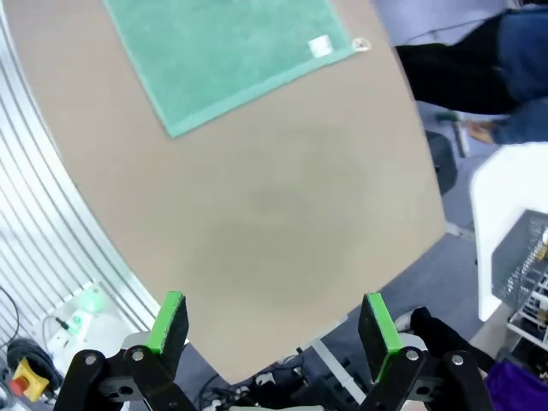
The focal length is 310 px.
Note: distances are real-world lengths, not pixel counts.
Q1. Compute the norm of the vector from the point at x=377, y=219 to the point at x=391, y=50.
A1. approx 33.3 centimeters

Q2. What's the spatial distance between the point at x=418, y=289 and the point at x=448, y=199?
A2. About 68.1 centimeters apart.

Q3. Which has the larger depth value, the point at x=330, y=169 or the point at x=418, y=289?
A3. I think the point at x=418, y=289.

Q4. What's the additional depth of the point at x=448, y=199 compared with the point at x=241, y=275?
A4. 140.0 centimeters farther.

